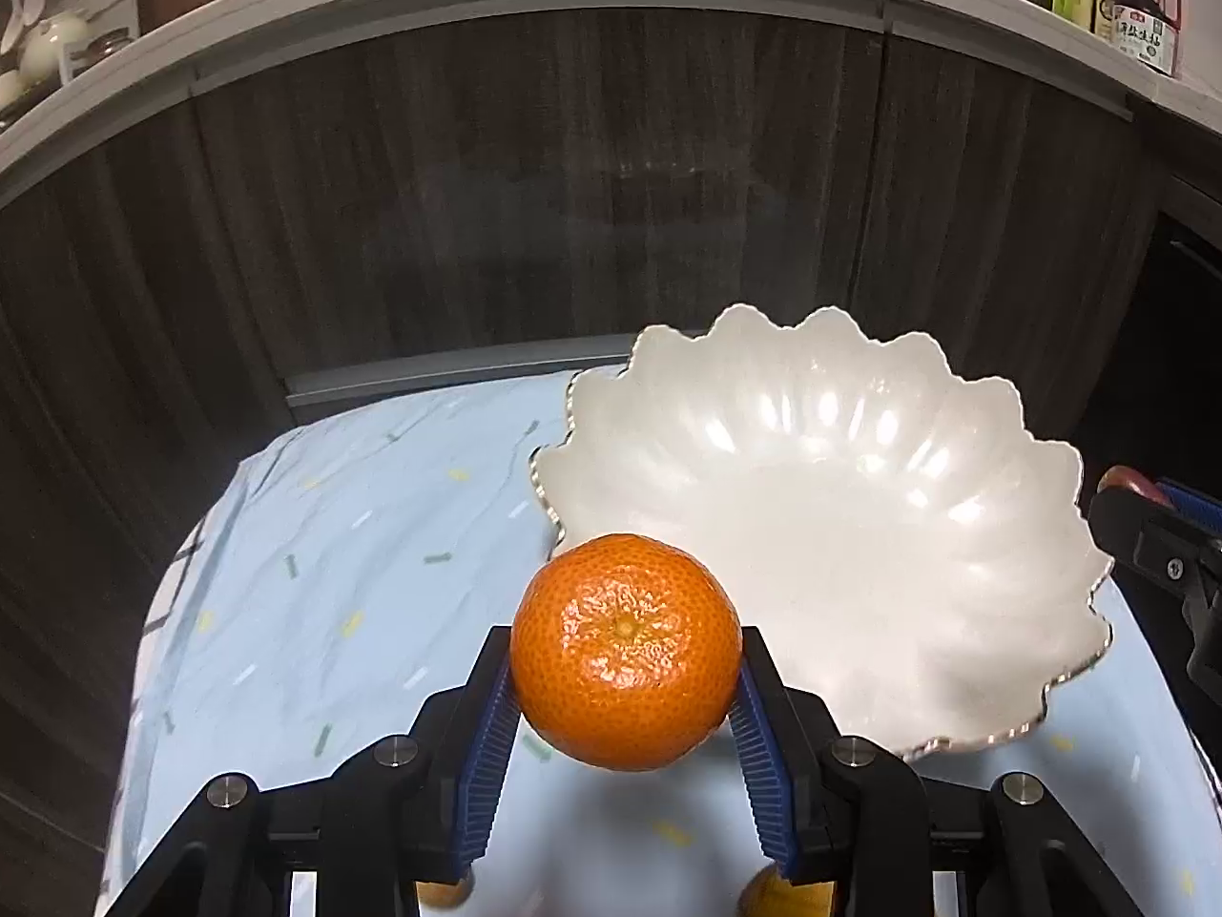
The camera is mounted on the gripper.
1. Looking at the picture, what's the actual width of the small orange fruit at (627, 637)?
3.9 cm
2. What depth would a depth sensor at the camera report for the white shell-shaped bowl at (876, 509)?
31.4 cm
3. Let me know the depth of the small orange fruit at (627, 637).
9.4 cm
